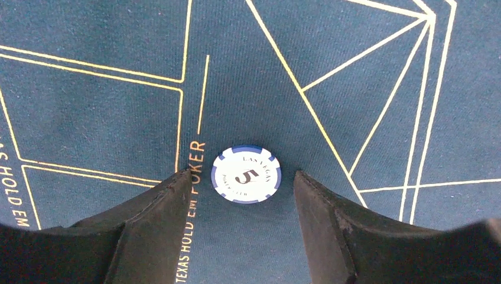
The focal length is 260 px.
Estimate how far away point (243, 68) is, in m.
0.12
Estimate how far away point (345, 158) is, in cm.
14.1
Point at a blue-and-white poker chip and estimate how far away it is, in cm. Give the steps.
Location: (246, 176)
Edge pixels: (211, 174), (280, 174)
Size in pixels = 280 - 211 = 69 px
Real size ≈ 3.9 cm
Depth = focal length × real size / size in pixels = 260 × 3.9 / 69 = 14.7 cm
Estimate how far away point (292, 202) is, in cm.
15.7
